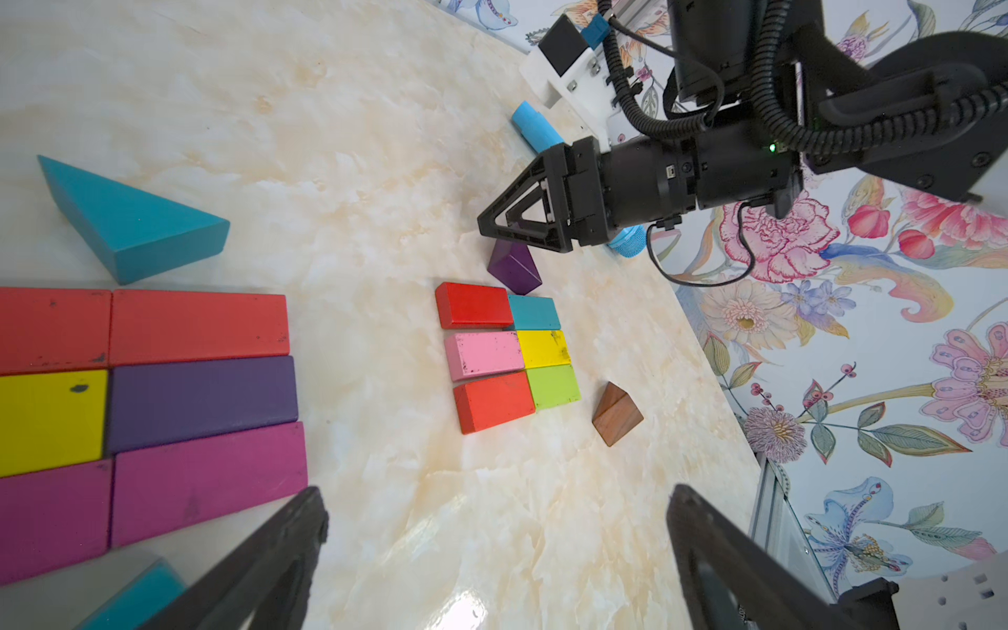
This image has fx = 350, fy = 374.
(1) How wide must the gripper open to fit around the long red brick at (198, 326)? (in mm) Roughly is fine. Format: JSON
Solution: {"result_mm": 28}
(2) Calculate the distance from the small purple wedge at (513, 266) to the magenta brick at (208, 479). (in mm) Roughly is fine. Format: JSON
Solution: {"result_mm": 226}
(3) Looking at this photo, what's the depth of the magenta brick at (208, 479)? (in mm) Roughly is fine. Format: JSON
Solution: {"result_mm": 137}
(4) Need depth of the dark purple brick at (200, 400) from the camera. (in mm) Roughly is fine. Format: JSON
Solution: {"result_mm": 144}
(5) Could you estimate how far the small purple wedge at (513, 266) is from the camera? (in mm) Roughly is fine. Format: JSON
Solution: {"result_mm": 300}
